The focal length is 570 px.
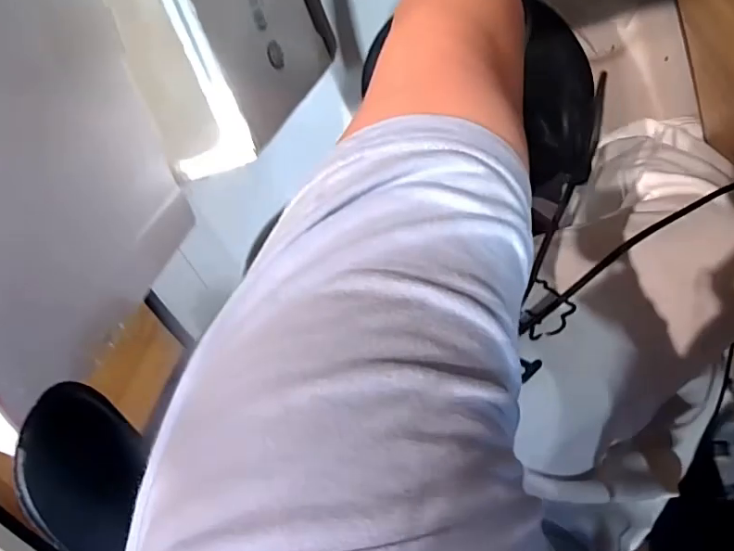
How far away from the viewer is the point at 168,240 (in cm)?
69.6

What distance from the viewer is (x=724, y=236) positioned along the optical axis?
339 mm

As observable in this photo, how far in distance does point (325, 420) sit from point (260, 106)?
63.7 centimetres

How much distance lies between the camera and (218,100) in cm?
65.6

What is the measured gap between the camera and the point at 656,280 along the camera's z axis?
1.118 feet

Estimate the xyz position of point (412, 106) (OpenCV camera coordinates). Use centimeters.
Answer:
(1.8, -6.8, 22.5)

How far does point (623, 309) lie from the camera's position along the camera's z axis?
1.115 ft

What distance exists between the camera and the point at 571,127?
831 mm

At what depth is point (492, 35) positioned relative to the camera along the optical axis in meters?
0.258

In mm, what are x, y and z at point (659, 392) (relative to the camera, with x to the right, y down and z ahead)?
(198, 88, 358)

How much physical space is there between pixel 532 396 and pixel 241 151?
0.486 metres

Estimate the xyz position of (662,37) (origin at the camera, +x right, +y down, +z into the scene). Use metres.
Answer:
(0.438, -0.356, 0.723)

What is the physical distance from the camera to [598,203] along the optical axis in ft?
1.609

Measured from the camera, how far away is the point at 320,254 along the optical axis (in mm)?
179
